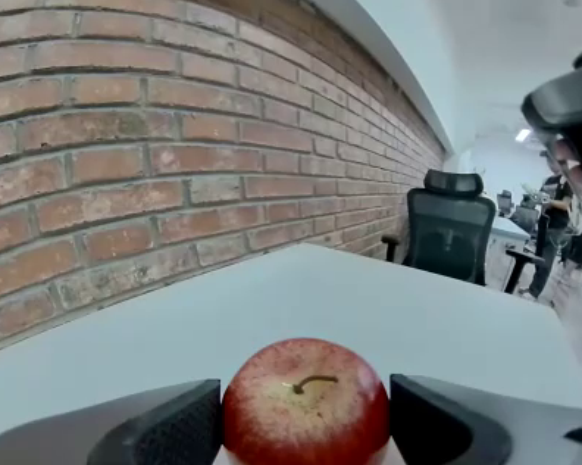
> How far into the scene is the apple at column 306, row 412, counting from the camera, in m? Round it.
roughly 0.05 m
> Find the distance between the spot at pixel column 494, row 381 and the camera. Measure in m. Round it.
roughly 0.13 m
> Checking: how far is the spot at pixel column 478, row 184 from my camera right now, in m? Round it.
roughly 1.01 m
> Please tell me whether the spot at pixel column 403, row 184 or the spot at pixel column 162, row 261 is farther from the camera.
the spot at pixel column 403, row 184
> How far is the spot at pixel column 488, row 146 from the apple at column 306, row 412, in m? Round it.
roughly 4.65 m
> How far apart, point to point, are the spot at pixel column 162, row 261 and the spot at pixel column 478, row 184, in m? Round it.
roughly 1.45 m
